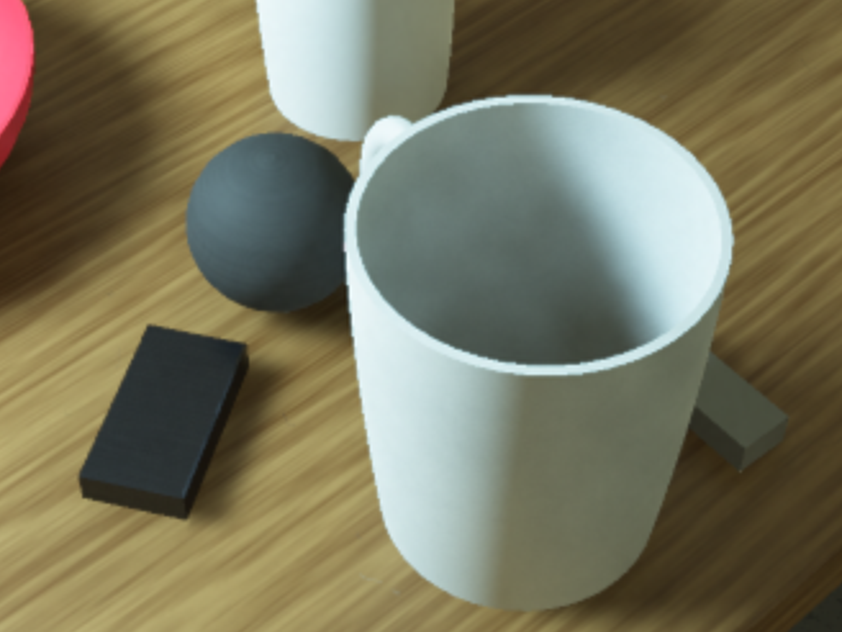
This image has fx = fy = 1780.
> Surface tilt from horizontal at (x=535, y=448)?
88 deg.
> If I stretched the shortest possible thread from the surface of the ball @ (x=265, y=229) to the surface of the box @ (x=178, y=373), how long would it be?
1.2 centimetres.
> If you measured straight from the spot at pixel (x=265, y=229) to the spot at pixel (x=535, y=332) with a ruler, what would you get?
8.7 centimetres.
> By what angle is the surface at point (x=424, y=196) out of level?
88 deg.
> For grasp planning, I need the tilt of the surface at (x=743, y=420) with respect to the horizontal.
0 deg.
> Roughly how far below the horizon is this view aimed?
49 deg.
